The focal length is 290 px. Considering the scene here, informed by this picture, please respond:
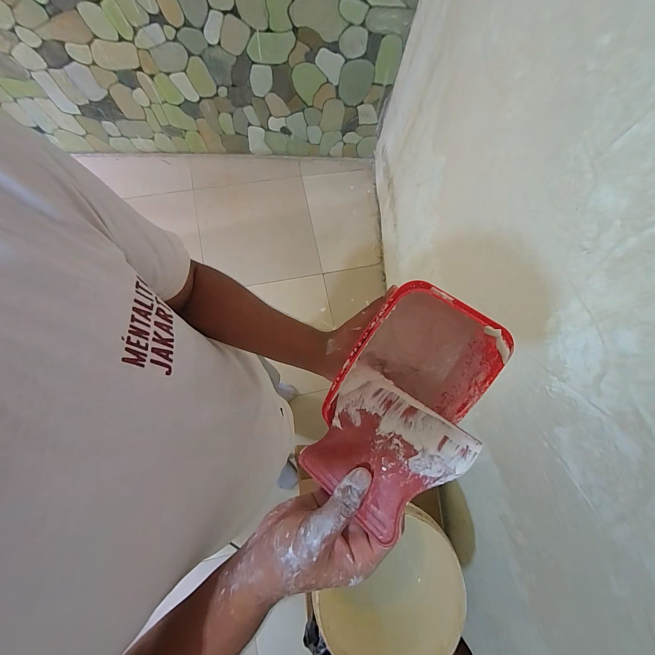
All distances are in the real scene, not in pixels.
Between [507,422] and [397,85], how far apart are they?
1.511 m

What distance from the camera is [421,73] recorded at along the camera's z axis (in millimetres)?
1166

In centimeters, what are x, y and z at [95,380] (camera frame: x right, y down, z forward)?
(-14.2, 3.3, 17.9)

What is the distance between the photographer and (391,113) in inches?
58.20

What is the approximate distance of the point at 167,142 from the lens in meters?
1.575

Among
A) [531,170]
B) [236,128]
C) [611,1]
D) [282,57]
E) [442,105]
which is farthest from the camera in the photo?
[236,128]

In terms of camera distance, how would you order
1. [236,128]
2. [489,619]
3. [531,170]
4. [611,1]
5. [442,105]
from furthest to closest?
[236,128]
[442,105]
[489,619]
[531,170]
[611,1]

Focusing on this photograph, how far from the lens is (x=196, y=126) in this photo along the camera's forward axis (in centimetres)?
149.8

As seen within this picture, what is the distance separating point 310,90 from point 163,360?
5.328 ft

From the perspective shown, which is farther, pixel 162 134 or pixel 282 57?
pixel 162 134

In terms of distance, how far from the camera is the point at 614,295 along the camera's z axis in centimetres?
43.6

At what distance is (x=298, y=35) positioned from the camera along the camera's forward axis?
1.174 meters

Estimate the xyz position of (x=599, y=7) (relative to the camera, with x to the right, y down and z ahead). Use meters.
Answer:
(0.426, -0.500, 0.457)

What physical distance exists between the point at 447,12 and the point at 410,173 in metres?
0.472

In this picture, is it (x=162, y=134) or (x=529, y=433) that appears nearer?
(x=529, y=433)

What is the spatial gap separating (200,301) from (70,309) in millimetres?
194

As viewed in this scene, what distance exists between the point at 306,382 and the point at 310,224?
2.957 ft

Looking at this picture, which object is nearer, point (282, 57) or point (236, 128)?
point (282, 57)

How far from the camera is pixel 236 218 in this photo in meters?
1.650

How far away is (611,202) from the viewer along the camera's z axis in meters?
0.440

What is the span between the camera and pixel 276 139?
5.279 ft

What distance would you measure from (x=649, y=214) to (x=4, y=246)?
2.162 feet

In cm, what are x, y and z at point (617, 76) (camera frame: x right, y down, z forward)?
(42.4, -36.7, 42.7)
